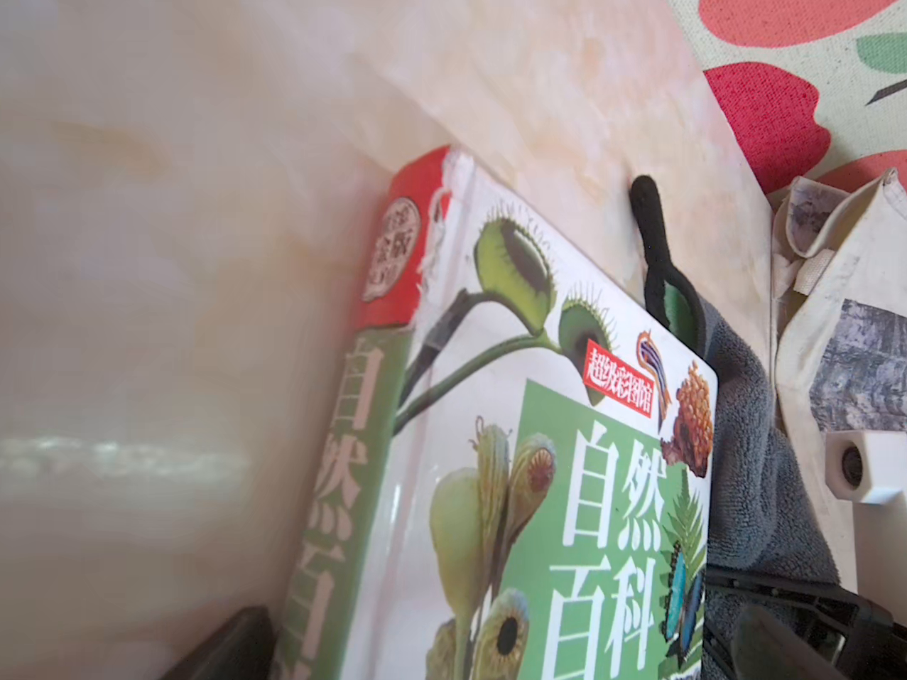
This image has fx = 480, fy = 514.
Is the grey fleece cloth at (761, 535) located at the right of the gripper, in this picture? Yes
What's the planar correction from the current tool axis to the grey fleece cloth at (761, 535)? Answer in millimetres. It's 115 mm right and 74 mm down.
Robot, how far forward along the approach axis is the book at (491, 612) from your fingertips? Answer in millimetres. Around 9 mm forward.
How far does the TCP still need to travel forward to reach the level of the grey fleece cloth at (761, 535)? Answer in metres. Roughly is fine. Around 0.09 m forward.
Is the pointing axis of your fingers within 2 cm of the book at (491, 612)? Yes
